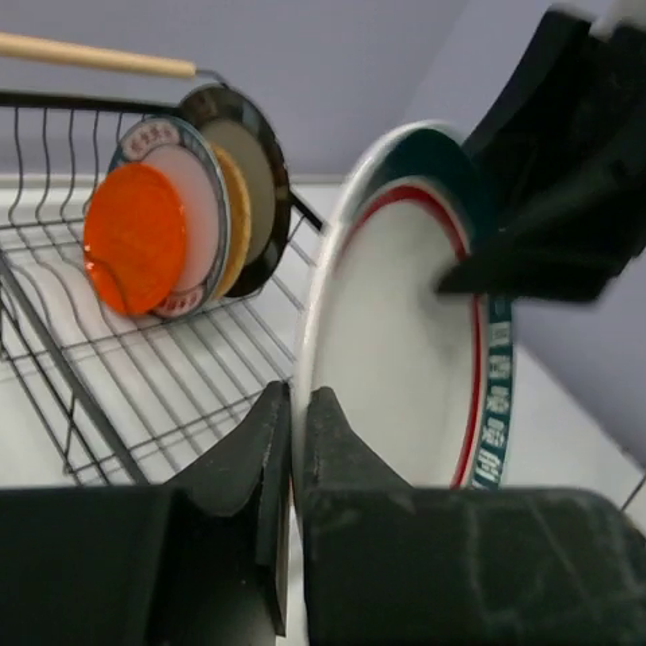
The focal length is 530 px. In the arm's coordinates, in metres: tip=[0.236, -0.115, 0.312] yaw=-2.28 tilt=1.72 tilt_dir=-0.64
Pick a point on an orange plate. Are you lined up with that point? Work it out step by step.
Orange plate: at (136, 222)
Going straight down, the gripper lands: below the picture
Error right in the picture ≈ -0.102 m
Error up in the picture ≈ 0.359 m
Picture right, in the arm's axes = (cos(yaw), sin(yaw)) = (cos(-2.28), sin(-2.28)) = (-0.651, -0.759)
Picture up, in the arm's axes = (-sin(yaw), cos(yaw)) = (0.759, -0.651)
Move = error right × picture right + error up × picture up = -0.102 × (-0.651, -0.759) + 0.359 × (0.759, -0.651) = (0.339, -0.156) m
Target = tip + move = (0.236, -0.115) + (0.339, -0.156) = (0.575, -0.271) m
Distance to move = √(0.339² + (-0.156)²) = 0.373 m
Lined up (within 0.02 m)? 0.373 ≥ 0.02, so no
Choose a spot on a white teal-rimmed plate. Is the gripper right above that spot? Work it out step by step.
White teal-rimmed plate: at (417, 364)
Going straight down, the gripper lands: below the picture
Error right in the picture ≈ 0.059 m
Error up in the picture ≈ 0.053 m
Picture right, in the arm's axes = (cos(yaw), sin(yaw)) = (cos(-2.28), sin(-2.28)) = (-0.651, -0.759)
Picture up, in the arm's axes = (-sin(yaw), cos(yaw)) = (0.759, -0.651)
Move = error right × picture right + error up × picture up = 0.059 × (-0.651, -0.759) + 0.053 × (0.759, -0.651) = (0.002, -0.079) m
Target = tip + move = (0.236, -0.115) + (0.002, -0.079) = (0.238, -0.194) m
Distance to move = √(0.002² + (-0.079)²) = 0.079 m
Lined up (within 0.02 m)? 0.079 ≥ 0.02, so no
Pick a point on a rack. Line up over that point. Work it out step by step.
Rack: at (133, 396)
Going straight down, the gripper lands: below the picture
Error right in the picture ≈ -0.052 m
Error up in the picture ≈ 0.225 m
Picture right, in the arm's axes = (cos(yaw), sin(yaw)) = (cos(-2.28), sin(-2.28)) = (-0.651, -0.759)
Picture up, in the arm's axes = (-sin(yaw), cos(yaw)) = (0.759, -0.651)
Move = error right × picture right + error up × picture up = -0.052 × (-0.651, -0.759) + 0.225 × (0.759, -0.651) = (0.205, -0.107) m
Target = tip + move = (0.236, -0.115) + (0.205, -0.107) = (0.441, -0.222) m
Distance to move = √(0.205² + (-0.107)²) = 0.231 m
Lined up before moving (within 0.02 m)? 0.231 ≥ 0.02, so no
